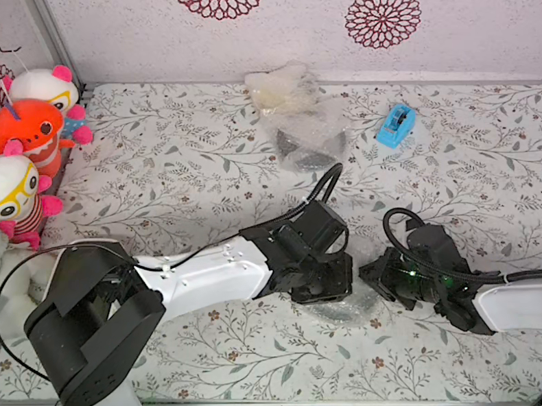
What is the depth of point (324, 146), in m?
1.06
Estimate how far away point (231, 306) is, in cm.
89.6
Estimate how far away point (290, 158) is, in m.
1.05
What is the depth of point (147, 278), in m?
0.48
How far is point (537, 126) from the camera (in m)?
1.17
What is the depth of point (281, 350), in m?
0.85
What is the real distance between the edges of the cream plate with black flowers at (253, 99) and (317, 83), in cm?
15.5
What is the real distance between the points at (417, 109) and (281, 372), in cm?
65.6
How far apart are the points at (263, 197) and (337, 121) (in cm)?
22.6
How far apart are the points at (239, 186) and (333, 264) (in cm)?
34.0
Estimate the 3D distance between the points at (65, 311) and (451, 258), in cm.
50.7
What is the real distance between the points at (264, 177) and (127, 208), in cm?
28.1
